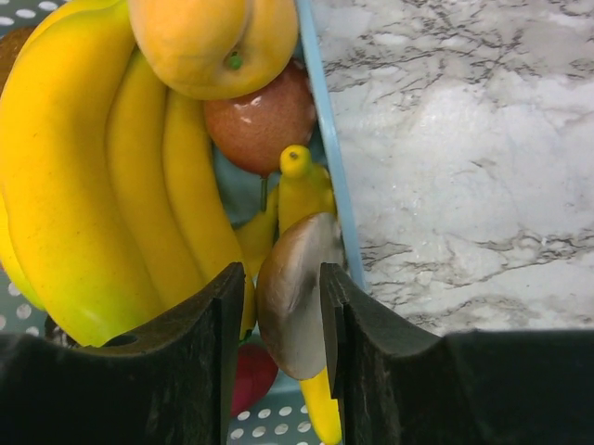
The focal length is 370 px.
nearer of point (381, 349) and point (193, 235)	Point (381, 349).
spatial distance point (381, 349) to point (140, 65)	16 centimetres.
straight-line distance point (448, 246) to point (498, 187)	5 centimetres.
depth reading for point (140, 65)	17 centimetres.
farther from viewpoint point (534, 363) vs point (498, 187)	Point (498, 187).
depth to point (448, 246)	23 centimetres.
